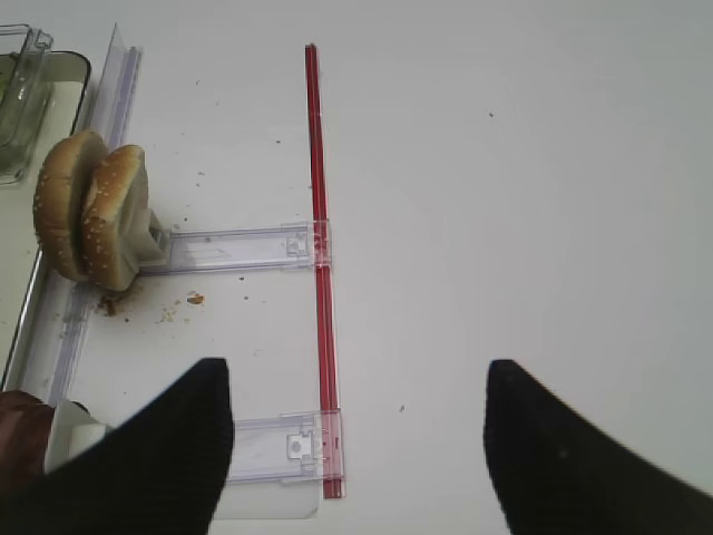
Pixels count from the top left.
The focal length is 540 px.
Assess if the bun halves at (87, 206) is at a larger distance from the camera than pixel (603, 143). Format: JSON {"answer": false}
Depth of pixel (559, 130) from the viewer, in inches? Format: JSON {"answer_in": 15.9}
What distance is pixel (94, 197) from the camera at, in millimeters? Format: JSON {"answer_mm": 270}
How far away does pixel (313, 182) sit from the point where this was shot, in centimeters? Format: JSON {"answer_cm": 37.1}
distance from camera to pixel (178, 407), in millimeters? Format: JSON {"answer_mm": 93}
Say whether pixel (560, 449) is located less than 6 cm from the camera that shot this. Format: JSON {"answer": false}
